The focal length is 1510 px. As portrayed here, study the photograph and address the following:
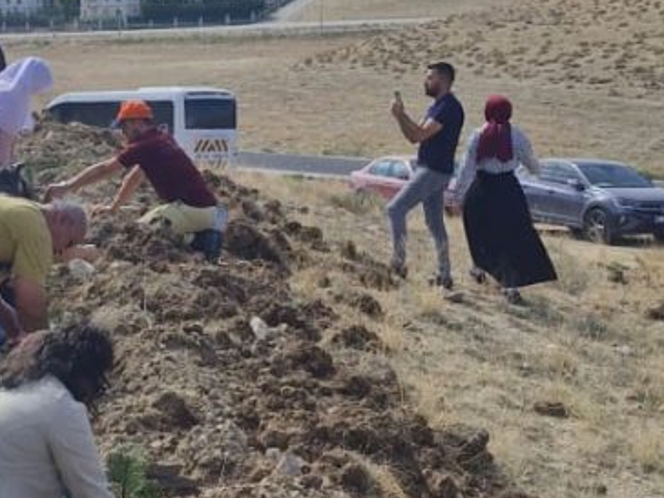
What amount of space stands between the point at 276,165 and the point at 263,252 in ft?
66.7

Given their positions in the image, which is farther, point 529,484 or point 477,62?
point 477,62

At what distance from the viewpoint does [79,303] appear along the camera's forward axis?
8.68 meters

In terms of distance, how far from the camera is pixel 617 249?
19731 mm

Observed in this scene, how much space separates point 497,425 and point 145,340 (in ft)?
7.49

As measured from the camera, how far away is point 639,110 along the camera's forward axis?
4167 cm

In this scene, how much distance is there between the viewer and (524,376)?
32.8 ft

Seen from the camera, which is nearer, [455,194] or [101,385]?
[101,385]

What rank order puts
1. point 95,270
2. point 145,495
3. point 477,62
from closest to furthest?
1. point 145,495
2. point 95,270
3. point 477,62

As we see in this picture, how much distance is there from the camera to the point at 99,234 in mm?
10045

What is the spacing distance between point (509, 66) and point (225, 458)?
1774 inches

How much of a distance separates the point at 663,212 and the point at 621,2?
1499 inches

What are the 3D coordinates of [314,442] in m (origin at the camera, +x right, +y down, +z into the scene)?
(-0.08, 0.84, 6.58)

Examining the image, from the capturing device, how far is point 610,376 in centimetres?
1037

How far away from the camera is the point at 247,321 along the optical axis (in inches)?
341

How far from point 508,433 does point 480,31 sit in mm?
49486

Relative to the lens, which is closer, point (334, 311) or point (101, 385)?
point (101, 385)

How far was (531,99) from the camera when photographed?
143 ft

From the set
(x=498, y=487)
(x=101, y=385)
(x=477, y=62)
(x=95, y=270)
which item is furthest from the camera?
(x=477, y=62)

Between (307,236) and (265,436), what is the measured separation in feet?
23.0

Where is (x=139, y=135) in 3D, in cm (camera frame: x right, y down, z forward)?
(-122, -72, 955)

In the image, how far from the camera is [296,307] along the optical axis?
956 centimetres

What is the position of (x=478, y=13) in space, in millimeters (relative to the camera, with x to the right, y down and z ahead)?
(5776, -9427, 62719)
